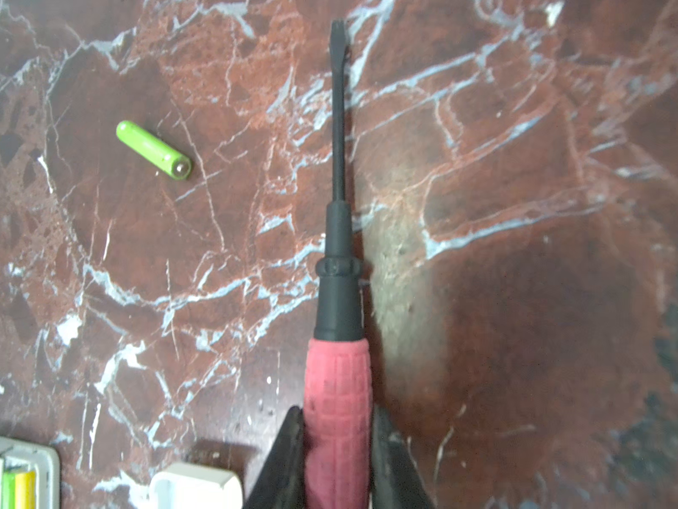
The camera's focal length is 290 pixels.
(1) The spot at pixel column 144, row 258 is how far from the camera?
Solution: About 5.6 inches.
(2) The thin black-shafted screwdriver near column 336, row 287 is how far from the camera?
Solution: About 3.6 inches.
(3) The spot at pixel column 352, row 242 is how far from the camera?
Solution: About 3.9 inches.
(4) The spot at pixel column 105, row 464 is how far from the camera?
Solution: About 5.7 inches.
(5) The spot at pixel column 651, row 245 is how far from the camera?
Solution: About 3.1 inches.
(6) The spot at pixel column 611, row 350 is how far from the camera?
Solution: About 3.2 inches.
